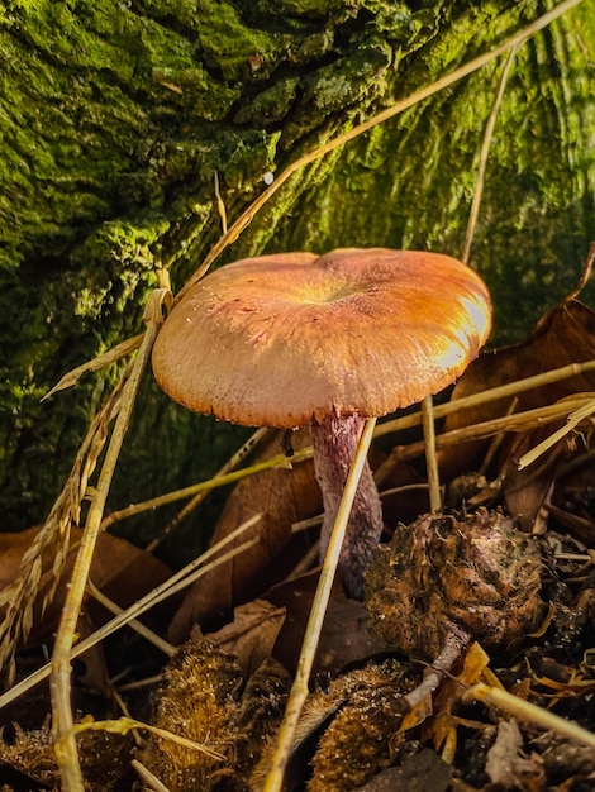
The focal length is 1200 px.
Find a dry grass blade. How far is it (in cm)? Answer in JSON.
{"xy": [84, 563], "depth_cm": 16.6}
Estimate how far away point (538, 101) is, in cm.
21.0
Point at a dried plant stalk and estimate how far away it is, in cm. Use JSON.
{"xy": [317, 618], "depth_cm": 15.9}
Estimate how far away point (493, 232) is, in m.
0.216
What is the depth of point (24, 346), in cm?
19.5
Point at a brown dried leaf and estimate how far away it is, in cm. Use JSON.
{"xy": [271, 533], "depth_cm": 20.7}
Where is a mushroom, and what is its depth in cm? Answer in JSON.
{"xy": [325, 354], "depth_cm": 15.7}
